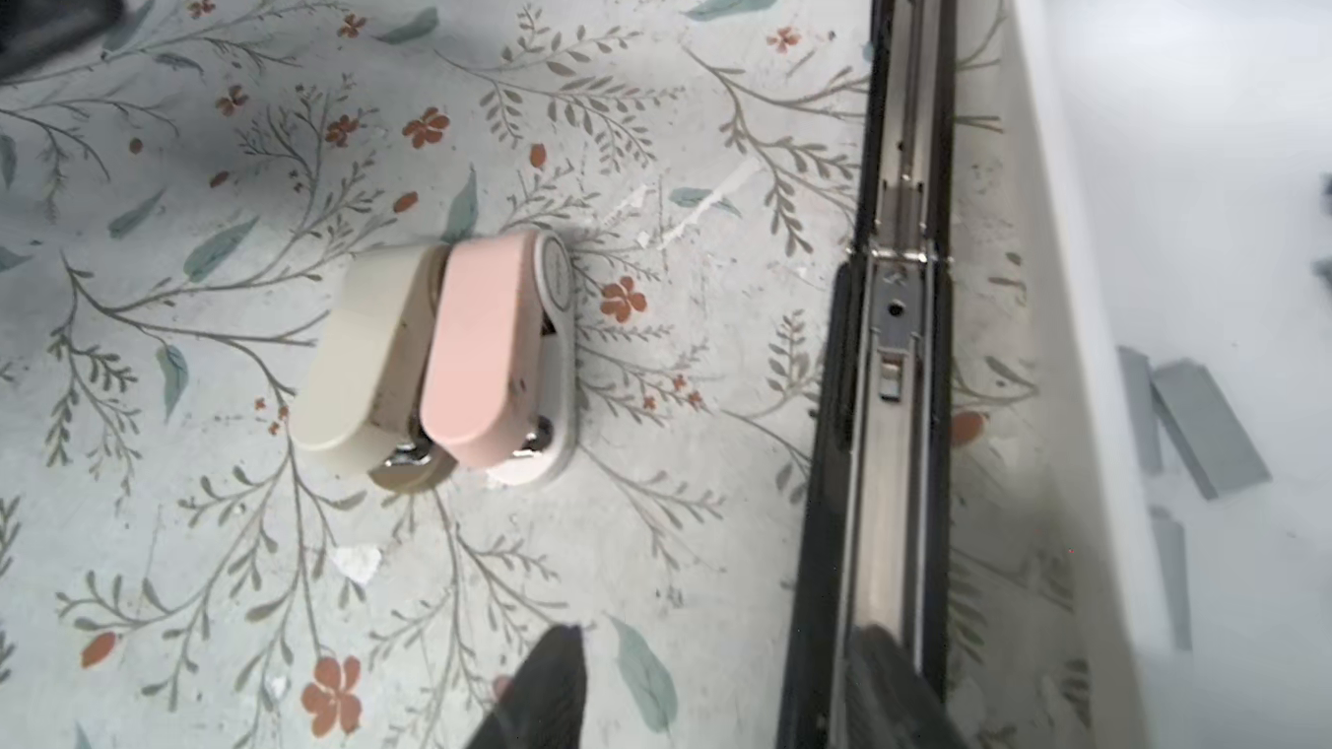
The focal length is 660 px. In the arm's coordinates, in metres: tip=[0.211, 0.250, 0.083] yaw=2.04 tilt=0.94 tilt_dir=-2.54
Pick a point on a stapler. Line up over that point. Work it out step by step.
Stapler: pixel (899, 343)
Going straight down, the gripper lands at: (765, 651)
Error right in the picture ≈ 0.037 m
Error up in the picture ≈ 0.058 m
Picture right, in the arm's axes = (cos(yaw), sin(yaw)) = (cos(2.04), sin(2.04)) = (-0.452, 0.892)
Picture up, in the arm's axes = (-sin(yaw), cos(yaw)) = (-0.892, -0.452)
Move = error right × picture right + error up × picture up = 0.037 × (-0.452, 0.892) + 0.058 × (-0.892, -0.452) = (-0.068, 0.007) m
Target = tip + move = (0.211, 0.250) + (-0.068, 0.007) = (0.143, 0.257) m
Distance to move = √((-0.068)² + 0.007²) = 0.068 m
Already lined up (within 0.02 m)? 0.068 ≥ 0.02, so no
